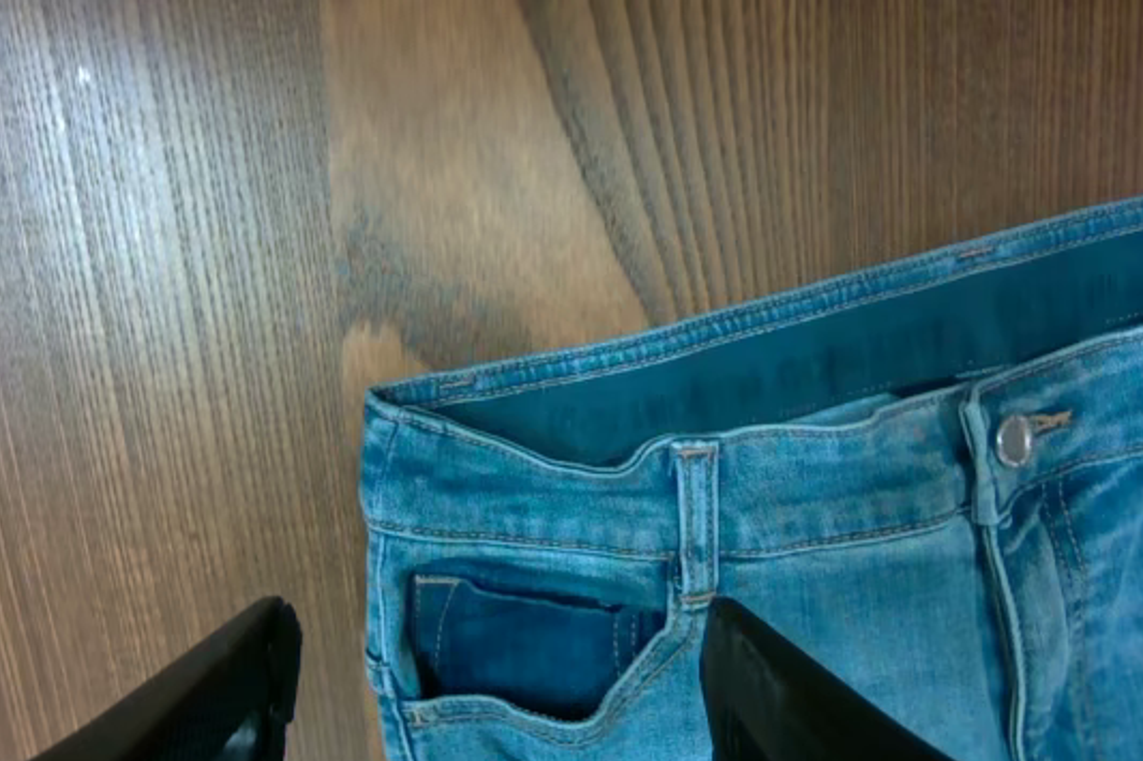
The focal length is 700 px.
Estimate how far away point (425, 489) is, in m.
0.207
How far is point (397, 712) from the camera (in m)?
0.213
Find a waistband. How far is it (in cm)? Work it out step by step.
Pixel: (524, 446)
Edges: (763, 301), (824, 543)
Apparent span = sqrt((824 - 763)**2 + (543 - 301)**2) = 250 px
Real span ~ 7.5 cm
Distance = focal length * real span / apparent span = 700 * 7.5 / 250 = 21.0 cm
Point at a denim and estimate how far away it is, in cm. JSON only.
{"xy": [743, 453], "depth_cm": 20.6}
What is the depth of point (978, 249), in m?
0.210
